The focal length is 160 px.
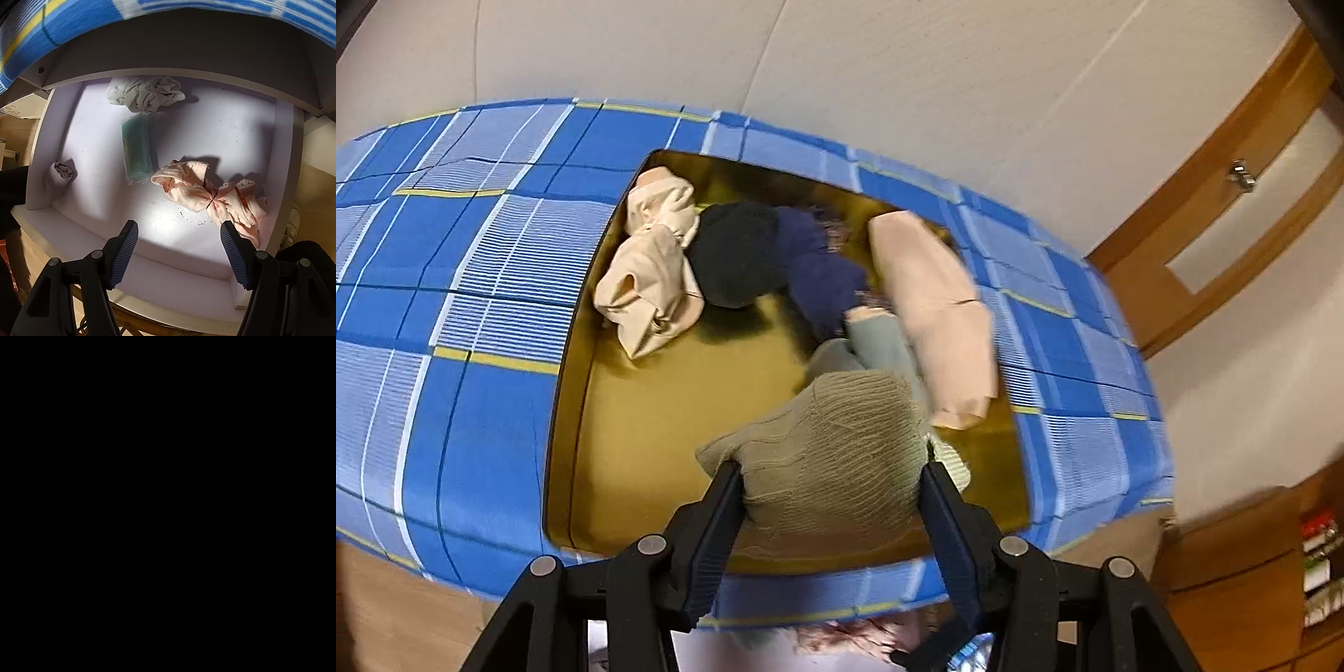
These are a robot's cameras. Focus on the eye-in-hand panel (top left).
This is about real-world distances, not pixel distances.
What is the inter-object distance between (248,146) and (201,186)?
9.3 centimetres

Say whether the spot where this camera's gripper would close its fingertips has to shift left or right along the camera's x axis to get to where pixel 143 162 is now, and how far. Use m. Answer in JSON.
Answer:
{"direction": "left", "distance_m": 0.045}

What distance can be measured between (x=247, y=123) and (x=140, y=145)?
163mm

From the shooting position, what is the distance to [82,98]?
0.961 ft

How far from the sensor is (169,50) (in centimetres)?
14.8

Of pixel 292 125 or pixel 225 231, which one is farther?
pixel 292 125

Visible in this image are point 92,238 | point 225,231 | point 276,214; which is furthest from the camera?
point 92,238

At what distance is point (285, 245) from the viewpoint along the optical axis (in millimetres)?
235

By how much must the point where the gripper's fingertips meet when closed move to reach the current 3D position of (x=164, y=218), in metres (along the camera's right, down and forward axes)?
(-0.016, 0.029, 0.098)

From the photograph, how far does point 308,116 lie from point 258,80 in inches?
3.10

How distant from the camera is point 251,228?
0.542 feet

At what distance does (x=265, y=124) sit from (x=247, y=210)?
13.5 centimetres

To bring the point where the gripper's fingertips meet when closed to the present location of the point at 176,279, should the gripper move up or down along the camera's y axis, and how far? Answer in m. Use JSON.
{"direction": "down", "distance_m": 0.118}

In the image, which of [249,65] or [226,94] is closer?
[249,65]

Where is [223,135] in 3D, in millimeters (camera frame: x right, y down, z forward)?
(79, -48, 216)

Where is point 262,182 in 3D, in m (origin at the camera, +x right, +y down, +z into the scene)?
(0.134, 0.019, 0.196)

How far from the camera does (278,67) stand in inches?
4.54

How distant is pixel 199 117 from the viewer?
0.227 m

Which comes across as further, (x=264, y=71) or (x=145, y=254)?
(x=145, y=254)

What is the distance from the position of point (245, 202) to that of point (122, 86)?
22.8cm

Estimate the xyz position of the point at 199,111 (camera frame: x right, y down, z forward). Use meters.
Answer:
(0.047, -0.086, 0.228)

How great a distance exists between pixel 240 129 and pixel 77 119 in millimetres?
311

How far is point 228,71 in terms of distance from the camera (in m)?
0.129

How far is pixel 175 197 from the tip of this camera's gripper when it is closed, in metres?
0.069

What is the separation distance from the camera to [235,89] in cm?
21.9

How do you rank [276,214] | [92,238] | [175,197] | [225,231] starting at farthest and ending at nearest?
1. [92,238]
2. [175,197]
3. [276,214]
4. [225,231]

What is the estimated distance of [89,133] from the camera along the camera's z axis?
0.274 m
